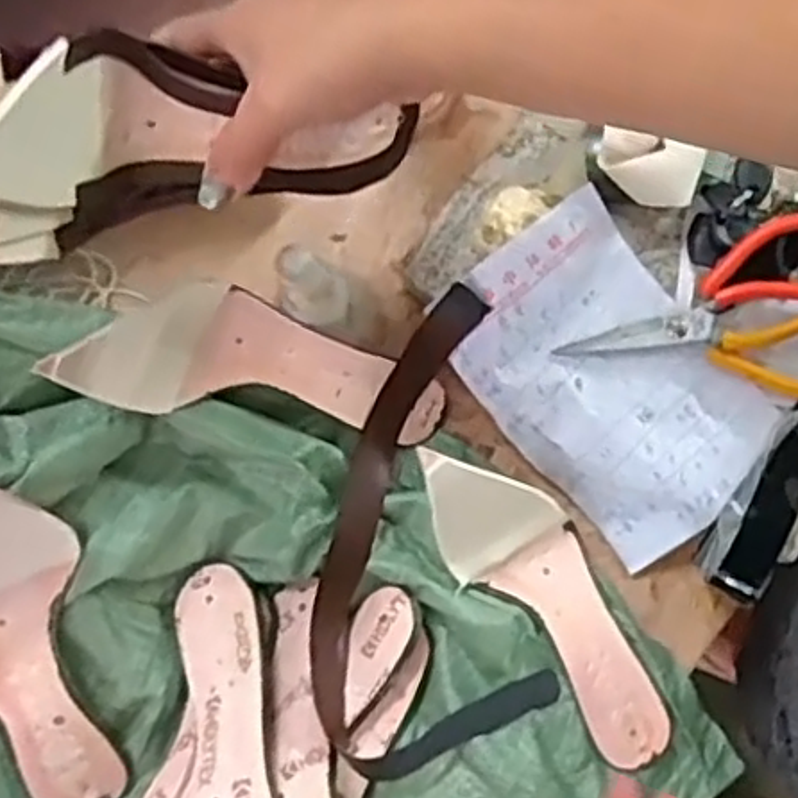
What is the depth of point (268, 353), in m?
0.55
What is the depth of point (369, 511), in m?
0.57
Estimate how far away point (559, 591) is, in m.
0.57
